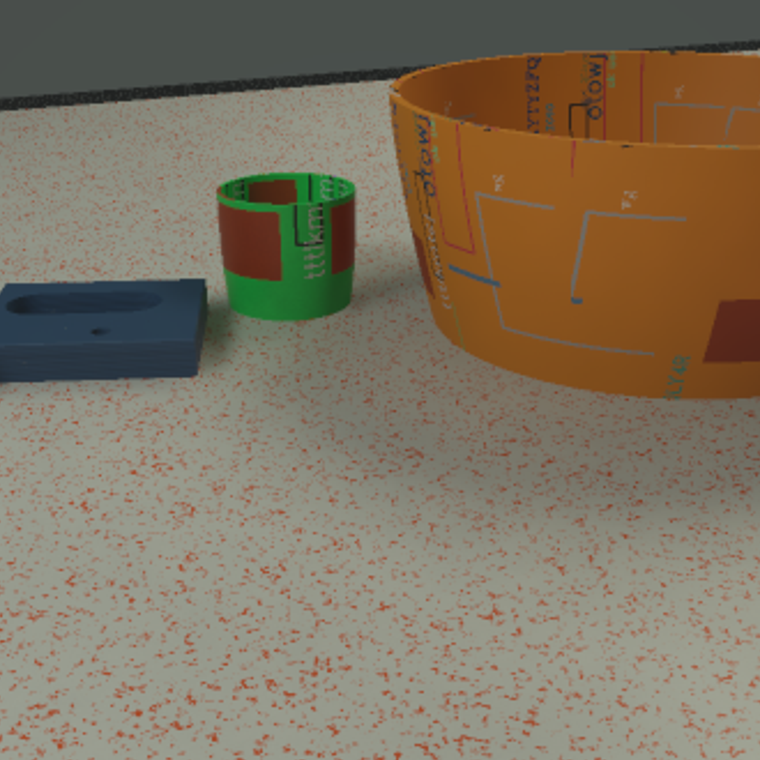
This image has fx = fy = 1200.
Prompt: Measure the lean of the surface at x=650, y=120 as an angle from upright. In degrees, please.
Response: 10

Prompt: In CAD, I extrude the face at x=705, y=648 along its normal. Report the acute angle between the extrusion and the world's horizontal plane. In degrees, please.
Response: 90

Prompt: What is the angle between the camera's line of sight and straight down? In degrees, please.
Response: 67

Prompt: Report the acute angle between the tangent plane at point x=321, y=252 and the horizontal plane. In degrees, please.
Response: 88

